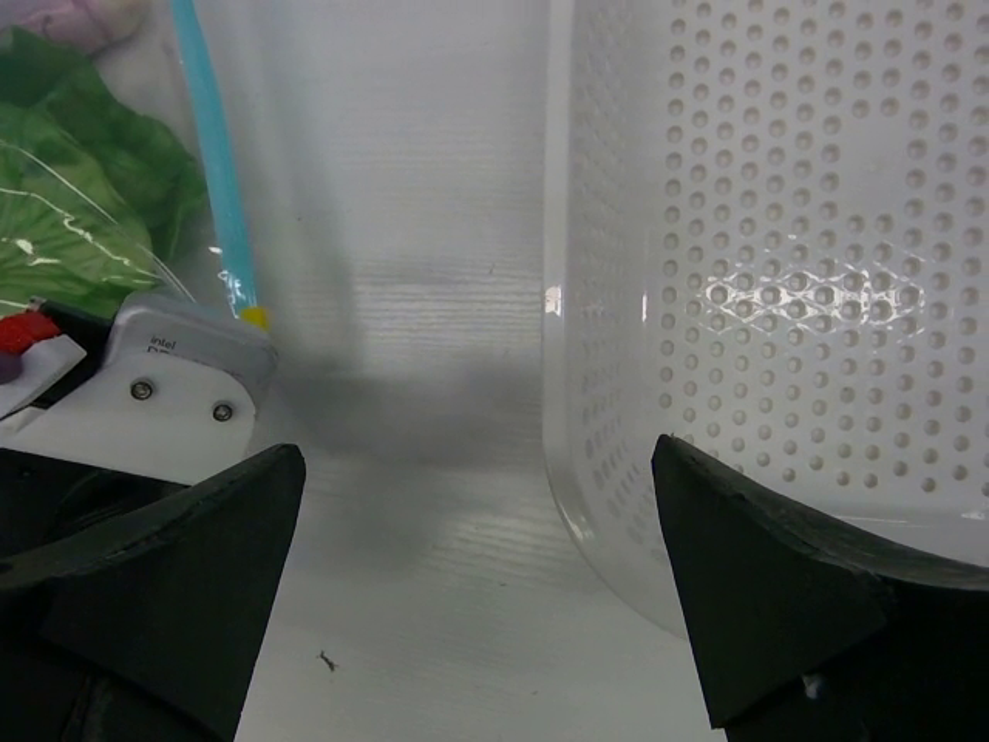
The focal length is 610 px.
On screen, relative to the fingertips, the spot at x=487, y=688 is lower.
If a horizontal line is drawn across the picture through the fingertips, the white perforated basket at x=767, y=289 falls above it.
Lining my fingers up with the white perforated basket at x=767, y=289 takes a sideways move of 12.6 cm to the right.
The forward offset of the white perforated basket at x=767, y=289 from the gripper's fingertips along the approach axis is 12.2 cm.
